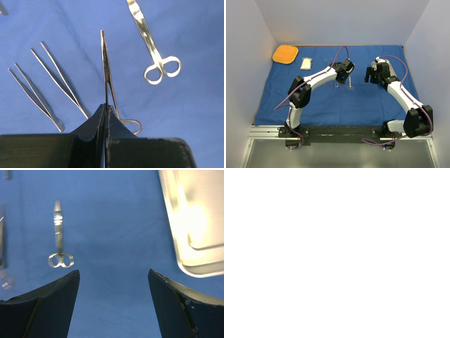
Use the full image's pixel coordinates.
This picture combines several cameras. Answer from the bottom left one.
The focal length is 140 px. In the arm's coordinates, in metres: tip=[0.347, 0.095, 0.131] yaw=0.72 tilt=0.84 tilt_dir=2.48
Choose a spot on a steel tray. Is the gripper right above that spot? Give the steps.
Steel tray: pixel (196, 223)
Spot straight below the gripper: (126, 262)
Gap right in the picture ~ 0.117 m
Gap up in the picture ~ 0.069 m
Picture right, in the arm's axes = (cos(yaw), sin(yaw)) = (cos(0.72), sin(0.72)) = (0.752, 0.659)
Picture up, in the arm's axes = (-sin(yaw), cos(yaw)) = (-0.659, 0.752)
Move = gap right * picture right + gap up * picture up = 0.117 * (0.752, 0.659) + 0.069 * (-0.659, 0.752) = (0.043, 0.129) m
Target = tip + move = (0.347, 0.095) + (0.043, 0.129) = (0.390, 0.224) m
Length of the move = sqrt(0.043**2 + 0.129**2) = 0.136 m
Lined up (within 0.02 m)? 0.136 >= 0.02, so no
